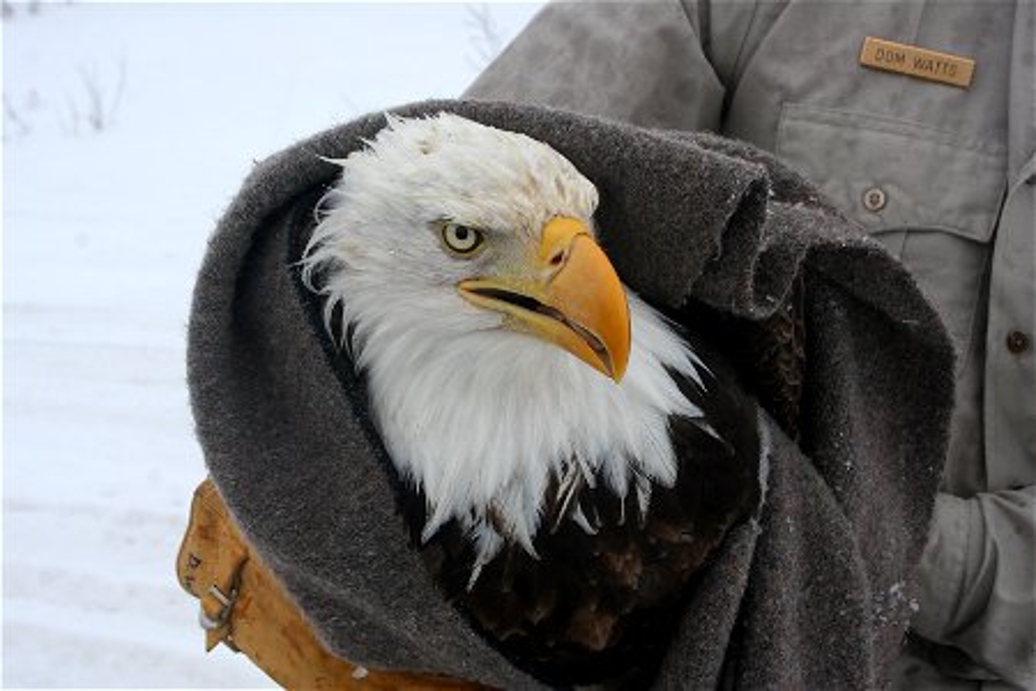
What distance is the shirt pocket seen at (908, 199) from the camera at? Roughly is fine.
96 cm.
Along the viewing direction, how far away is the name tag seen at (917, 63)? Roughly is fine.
95 cm.
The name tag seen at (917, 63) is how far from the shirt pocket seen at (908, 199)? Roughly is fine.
8 cm.
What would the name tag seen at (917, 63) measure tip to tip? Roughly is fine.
6 cm.
